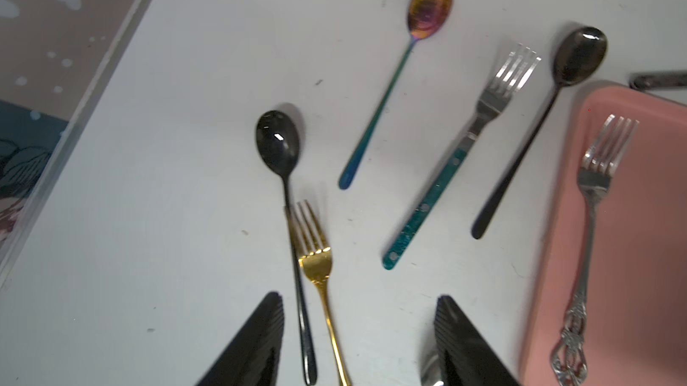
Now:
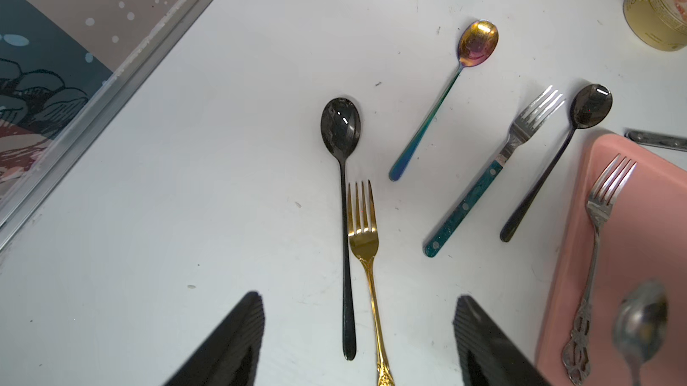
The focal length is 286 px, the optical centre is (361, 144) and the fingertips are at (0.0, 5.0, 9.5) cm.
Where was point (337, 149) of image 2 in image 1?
[276, 168]
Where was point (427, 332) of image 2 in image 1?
[392, 349]
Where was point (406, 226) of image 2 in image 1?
[362, 237]
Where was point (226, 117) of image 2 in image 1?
[163, 152]
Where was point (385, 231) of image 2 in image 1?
[339, 246]
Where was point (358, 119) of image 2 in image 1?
[294, 132]
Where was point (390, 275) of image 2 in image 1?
[348, 293]
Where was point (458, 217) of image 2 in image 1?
[417, 221]
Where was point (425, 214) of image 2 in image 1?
[381, 221]
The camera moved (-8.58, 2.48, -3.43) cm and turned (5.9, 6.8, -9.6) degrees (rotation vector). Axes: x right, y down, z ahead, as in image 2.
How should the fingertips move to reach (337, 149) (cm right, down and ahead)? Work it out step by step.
In image 1: (276, 168)
Lens distortion: small
Without the rotation = (276, 168) rotated by (-5.9, -6.8, 9.6) degrees = (231, 181)
Parallax in x = 231 - 337 = -106 px
Pixels from centre = 231 - 361 = -130 px
Depth = (focal length * move right - pixels from centre * move ahead) / parallax = (286 * (-8.58) - (-130) * (-3.43)) / (-106) = (-2453.88 - 445.9) / (-106) = -2899.78 / (-106) = 27.4 cm
Right of the camera = (x - centre x) * depth / focal length = (337 - 361) * 27.4 / 286 = -2.3 cm
Down from the camera = (y - centre y) * depth / focal length = (149 - 144) * 27.4 / 286 = 0.5 cm
Offset = (right, down, depth) - fingertips = (-2.3, 0.5, 27.4) - (0.0, 5.0, 9.5) = (-2.3, -4.5, 17.9) cm
Between the fingers? no
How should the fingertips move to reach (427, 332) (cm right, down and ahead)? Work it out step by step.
In image 1: (392, 349)
Lens distortion: small
Without the rotation = (392, 349) rotated by (-5.9, -6.8, 9.6) degrees = (319, 397)
Parallax in x = 319 - 427 = -108 px
Pixels from centre = 319 - 361 = -42 px
Depth = (focal length * move right - pixels from centre * move ahead) / parallax = (286 * (-8.58) - (-42) * (-3.43)) / (-108) = (-2453.88 - 144.06) / (-108) = -2597.94 / (-108) = 24.1 cm
Right of the camera: about 5.6 cm
Down from the camera: about 14.9 cm
Offset = (right, down, depth) - fingertips = (5.6, 14.9, 24.1) - (0.0, 5.0, 9.5) = (5.6, 9.9, 14.6) cm
Between the fingers? no
